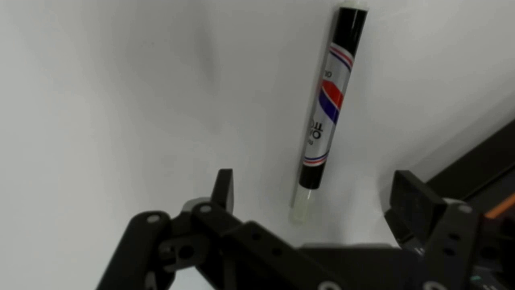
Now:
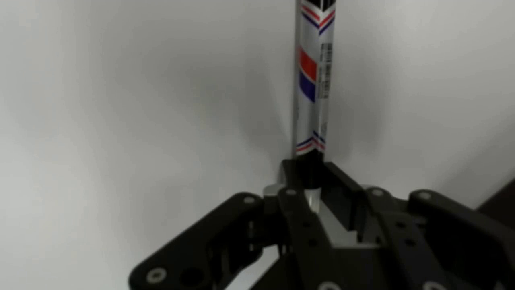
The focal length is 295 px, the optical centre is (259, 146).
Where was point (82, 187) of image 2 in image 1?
[97, 150]
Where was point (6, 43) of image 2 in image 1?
[44, 25]
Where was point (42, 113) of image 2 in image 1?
[69, 85]
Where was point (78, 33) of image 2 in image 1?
[105, 22]
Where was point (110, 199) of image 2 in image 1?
[121, 162]
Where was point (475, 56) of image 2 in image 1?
[420, 72]
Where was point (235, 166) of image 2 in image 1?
[226, 143]
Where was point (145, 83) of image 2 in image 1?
[158, 69]
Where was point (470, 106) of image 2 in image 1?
[414, 111]
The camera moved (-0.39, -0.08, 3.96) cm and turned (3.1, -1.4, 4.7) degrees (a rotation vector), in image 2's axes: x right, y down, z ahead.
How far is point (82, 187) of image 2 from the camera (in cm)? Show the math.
Same point in image 1: (97, 150)
Lens distortion: small
With the camera's turn undone = (97, 150) rotated by (-3.1, 1.4, -4.7) degrees = (107, 179)
Shift in x = 107 - 82 = 25 px
Pixels from centre = 107 - 259 = -152 px
Depth = (focal length * move right - pixels from centre * move ahead) / shift = (295 * (-0.39) - (-152) * 3.96) / 25 = (-115.05 - (-601.92)) / 25 = 486.87 / 25 = 19.5 cm
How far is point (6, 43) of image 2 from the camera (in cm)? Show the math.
Same point in image 1: (44, 25)
Lens distortion: small
With the camera's turn undone = (44, 25) rotated by (-3.1, 1.4, -4.7) degrees = (51, 62)
Shift in x = 51 - 6 = 45 px
Pixels from centre = 51 - 259 = -208 px
Depth = (focal length * move right - pixels from centre * move ahead) / shift = (295 * (-0.39) - (-208) * 3.96) / 45 = (-115.05 - (-823.68)) / 45 = 708.63 / 45 = 15.7 cm
